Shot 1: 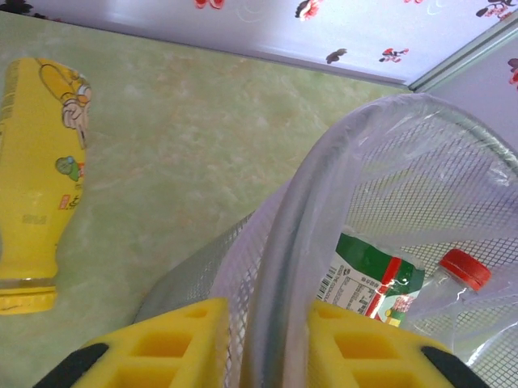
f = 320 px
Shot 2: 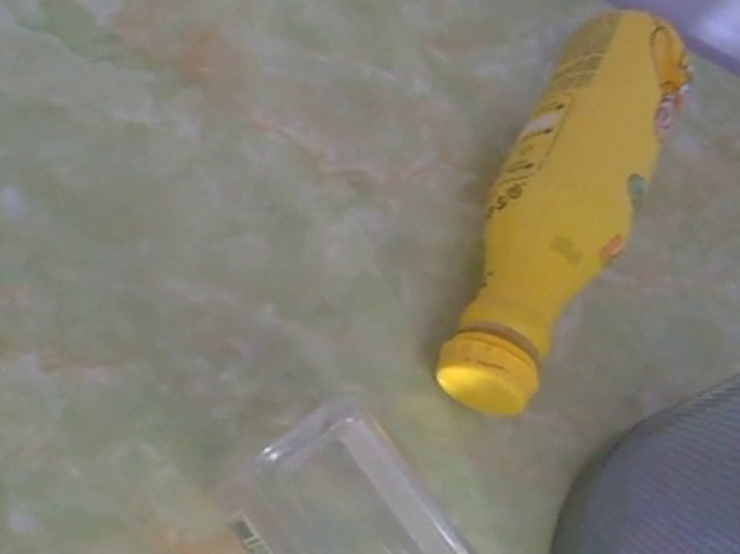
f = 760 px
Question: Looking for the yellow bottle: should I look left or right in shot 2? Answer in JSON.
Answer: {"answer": "right"}

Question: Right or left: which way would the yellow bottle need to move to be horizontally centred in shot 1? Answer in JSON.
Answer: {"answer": "right"}

